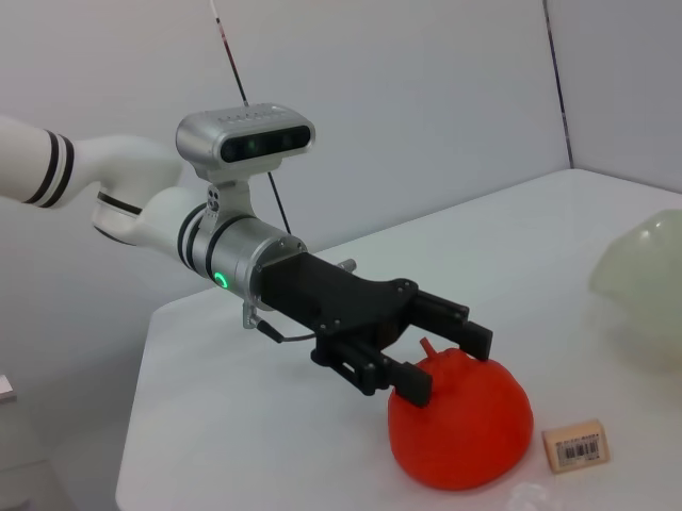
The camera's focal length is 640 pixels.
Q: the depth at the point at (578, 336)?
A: 19.1 inches
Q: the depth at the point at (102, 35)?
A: 29.1 inches
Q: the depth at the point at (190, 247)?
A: 17.9 inches
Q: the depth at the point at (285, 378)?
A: 21.5 inches
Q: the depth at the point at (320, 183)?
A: 32.9 inches
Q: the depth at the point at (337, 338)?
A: 14.6 inches
